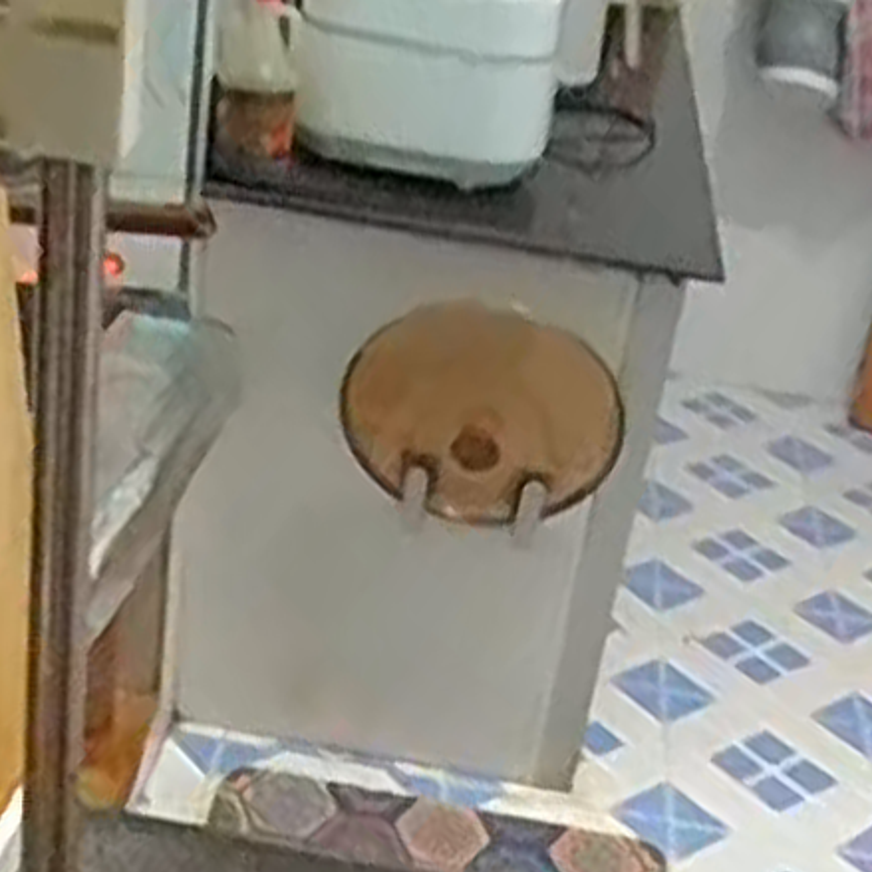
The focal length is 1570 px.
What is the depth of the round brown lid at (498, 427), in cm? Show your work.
Edge pixels: (339, 413), (623, 413)
Actual size ~ 33.8 cm
Apparent size = 623 - 339 = 284 px
Depth = focal length * actual size / apparent size = 1570 * 33.8 / 284 = 186.9 cm
